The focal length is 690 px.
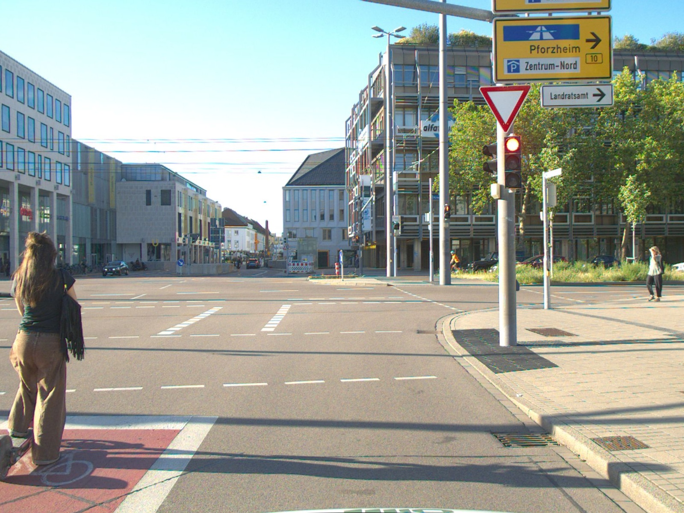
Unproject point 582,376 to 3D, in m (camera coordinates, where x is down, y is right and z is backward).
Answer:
(1.37, 2.89, -8.22)

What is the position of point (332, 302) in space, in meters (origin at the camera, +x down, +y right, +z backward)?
(1.32, -0.27, -20.83)

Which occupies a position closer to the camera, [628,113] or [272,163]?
[272,163]

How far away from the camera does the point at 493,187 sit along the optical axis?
67.5 m

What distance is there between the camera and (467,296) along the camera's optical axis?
77.7 ft

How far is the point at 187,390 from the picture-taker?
7703 mm

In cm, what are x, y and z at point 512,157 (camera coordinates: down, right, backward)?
(-803, 1445, -5808)

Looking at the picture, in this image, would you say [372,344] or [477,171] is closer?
[372,344]

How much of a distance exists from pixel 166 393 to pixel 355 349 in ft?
13.5

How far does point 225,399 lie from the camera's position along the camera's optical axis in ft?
23.9

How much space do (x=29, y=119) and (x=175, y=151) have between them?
1825 inches

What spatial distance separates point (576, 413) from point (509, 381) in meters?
1.83

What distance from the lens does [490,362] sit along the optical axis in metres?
9.50

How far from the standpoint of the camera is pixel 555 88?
1095 cm

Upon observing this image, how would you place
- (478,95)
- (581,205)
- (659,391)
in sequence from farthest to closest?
1. (581,205)
2. (478,95)
3. (659,391)

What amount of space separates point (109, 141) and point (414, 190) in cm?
3808

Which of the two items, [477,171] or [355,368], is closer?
[355,368]

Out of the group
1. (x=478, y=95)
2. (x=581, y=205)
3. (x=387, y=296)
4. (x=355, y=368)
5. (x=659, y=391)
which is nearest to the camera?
(x=659, y=391)

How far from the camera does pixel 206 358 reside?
9992 mm

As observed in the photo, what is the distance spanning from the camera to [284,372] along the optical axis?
29.2 ft

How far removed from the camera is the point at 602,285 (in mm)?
28742

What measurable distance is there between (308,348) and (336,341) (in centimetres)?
91

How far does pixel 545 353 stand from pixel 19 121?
73413 millimetres
